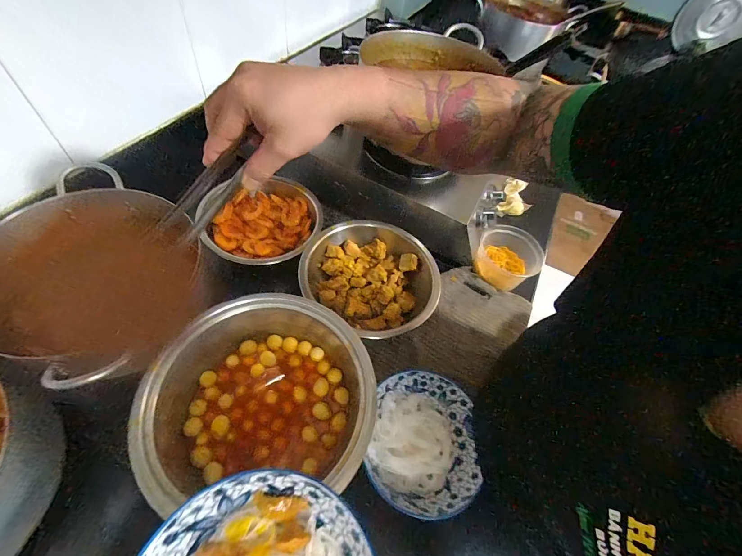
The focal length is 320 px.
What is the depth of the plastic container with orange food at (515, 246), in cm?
67.6
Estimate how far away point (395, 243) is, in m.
0.554
